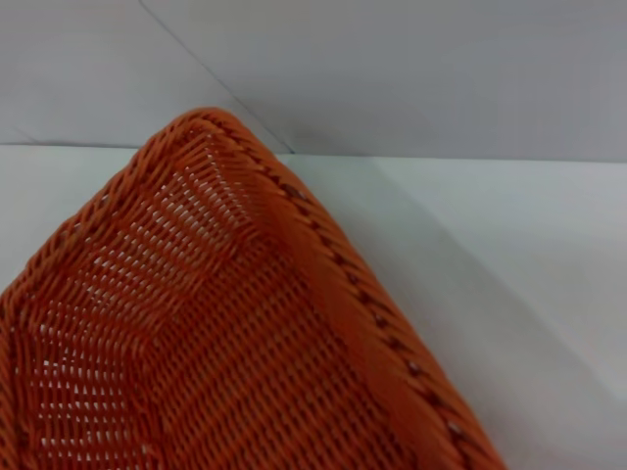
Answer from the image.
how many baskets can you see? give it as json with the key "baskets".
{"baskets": 1}
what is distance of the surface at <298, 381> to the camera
32.2 centimetres
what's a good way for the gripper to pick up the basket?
pinch the rim gently from above
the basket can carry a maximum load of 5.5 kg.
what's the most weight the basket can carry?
5.5 kg
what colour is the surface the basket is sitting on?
the surface under the basket is white.
